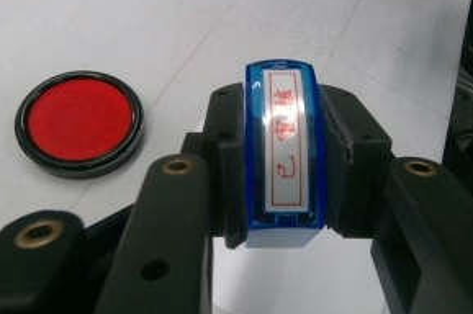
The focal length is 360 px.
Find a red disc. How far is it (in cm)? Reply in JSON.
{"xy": [81, 115], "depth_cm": 20.7}
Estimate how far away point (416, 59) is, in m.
0.31
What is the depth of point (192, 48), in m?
0.26
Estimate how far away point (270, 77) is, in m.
0.11
